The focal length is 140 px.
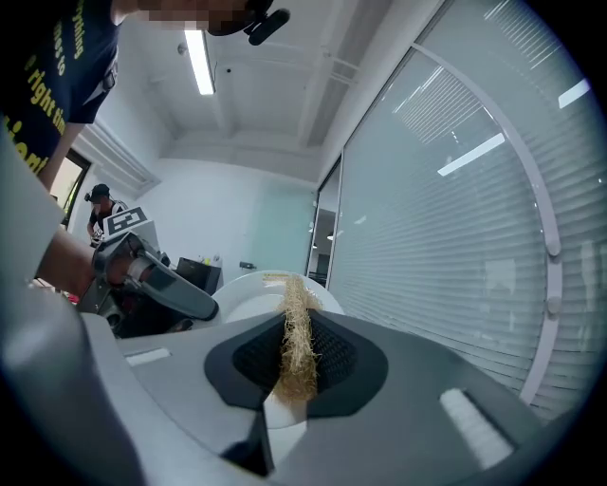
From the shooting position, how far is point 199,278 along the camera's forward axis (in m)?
1.419

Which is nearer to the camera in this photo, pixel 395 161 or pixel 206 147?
pixel 395 161

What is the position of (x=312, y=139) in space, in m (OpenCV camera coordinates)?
(0.195, -1.957, 2.478)

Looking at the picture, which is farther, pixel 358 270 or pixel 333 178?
pixel 333 178

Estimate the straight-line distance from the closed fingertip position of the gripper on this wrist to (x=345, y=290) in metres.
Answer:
0.799

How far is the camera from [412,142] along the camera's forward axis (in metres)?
0.468

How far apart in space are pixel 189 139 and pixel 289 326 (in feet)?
12.038

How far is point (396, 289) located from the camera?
0.460 meters

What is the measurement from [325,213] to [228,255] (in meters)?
1.700

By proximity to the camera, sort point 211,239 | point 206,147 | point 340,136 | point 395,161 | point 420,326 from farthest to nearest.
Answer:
point 206,147 → point 211,239 → point 340,136 → point 395,161 → point 420,326

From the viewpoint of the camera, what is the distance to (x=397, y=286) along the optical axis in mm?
458

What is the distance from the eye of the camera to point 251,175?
2099 mm

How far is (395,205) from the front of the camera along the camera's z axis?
1.811 ft

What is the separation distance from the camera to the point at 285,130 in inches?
92.65

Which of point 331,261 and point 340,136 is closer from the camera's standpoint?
point 331,261

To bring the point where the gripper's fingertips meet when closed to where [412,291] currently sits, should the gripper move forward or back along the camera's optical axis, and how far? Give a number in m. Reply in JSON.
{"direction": "forward", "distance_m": 0.284}

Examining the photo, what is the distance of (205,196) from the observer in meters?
1.900

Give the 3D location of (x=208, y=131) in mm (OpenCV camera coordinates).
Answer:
(-1925, -2179, 2179)

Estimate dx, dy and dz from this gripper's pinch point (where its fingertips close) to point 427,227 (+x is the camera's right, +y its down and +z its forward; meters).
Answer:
(0.421, -0.090, 0.278)

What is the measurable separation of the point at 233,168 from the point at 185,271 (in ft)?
5.558

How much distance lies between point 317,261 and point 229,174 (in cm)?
205.3

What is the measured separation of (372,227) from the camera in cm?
70.0

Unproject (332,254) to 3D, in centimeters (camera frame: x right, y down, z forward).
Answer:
(24.0, 13.3, 112.8)

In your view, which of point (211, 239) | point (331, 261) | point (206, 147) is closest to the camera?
point (331, 261)

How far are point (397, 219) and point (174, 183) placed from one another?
2.979 m

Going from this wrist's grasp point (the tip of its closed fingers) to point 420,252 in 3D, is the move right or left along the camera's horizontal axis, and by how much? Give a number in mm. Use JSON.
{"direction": "right", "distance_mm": 400}

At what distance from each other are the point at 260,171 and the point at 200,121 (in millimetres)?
1784
